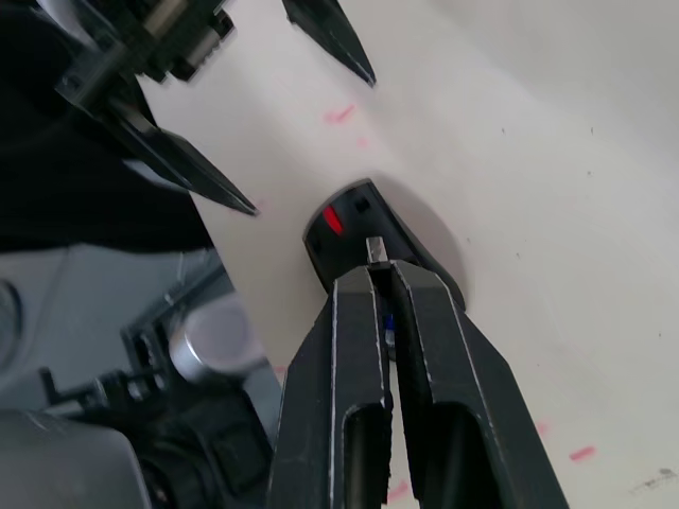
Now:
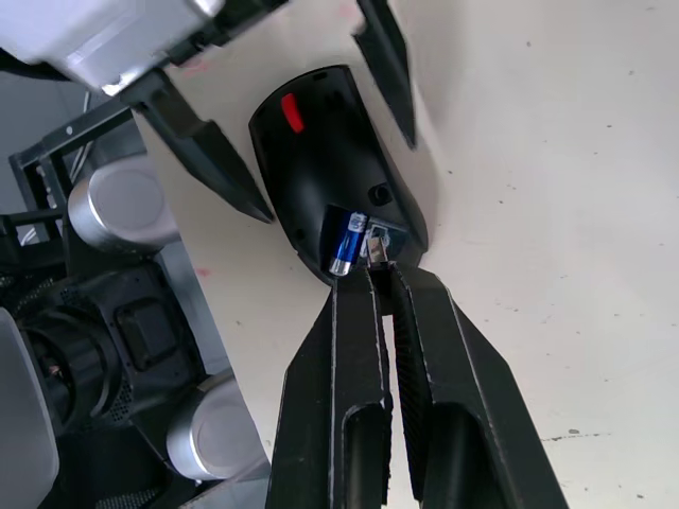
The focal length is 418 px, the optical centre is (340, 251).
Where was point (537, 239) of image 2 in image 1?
[561, 279]
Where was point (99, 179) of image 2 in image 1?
[194, 321]
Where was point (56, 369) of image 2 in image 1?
[162, 494]
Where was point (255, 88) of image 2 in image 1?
[305, 213]
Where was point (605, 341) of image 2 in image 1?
[662, 364]
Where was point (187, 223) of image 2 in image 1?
[264, 329]
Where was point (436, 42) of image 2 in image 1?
[433, 149]
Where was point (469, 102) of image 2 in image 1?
[470, 184]
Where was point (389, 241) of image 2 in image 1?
hidden
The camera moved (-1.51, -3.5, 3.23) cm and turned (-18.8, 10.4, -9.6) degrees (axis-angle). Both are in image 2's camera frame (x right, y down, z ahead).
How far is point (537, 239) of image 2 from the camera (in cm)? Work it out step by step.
In image 1: (561, 279)
Lens distortion: small
Corrected for the turn = (561, 279) rotated by (18.8, -10.4, 9.6) degrees = (478, 172)
Shift in y = 172 − 239 = -67 px
Pixels from centre = 172 − 251 = -79 px
Depth = (focal length × move down − pixels from centre × move ahead) / shift = (418 × (-3.5) − (-79) × 3.23) / (-67) = (-1463 − (-255.17)) / (-67) = -1207.83 / (-67) = 18.0 cm
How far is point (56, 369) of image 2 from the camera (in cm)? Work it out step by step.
In image 1: (162, 494)
Lens distortion: small
Corrected for the turn = (162, 494) rotated by (18.8, -10.4, 9.6) degrees = (64, 313)
Shift in y = 313 − 369 = -56 px
Pixels from centre = 313 − 251 = 62 px
Depth = (focal length × move down − pixels from centre × move ahead) / shift = (418 × (-3.5) − 62 × 3.23) / (-56) = (-1463 − 200.26) / (-56) = -1663.26 / (-56) = 29.7 cm
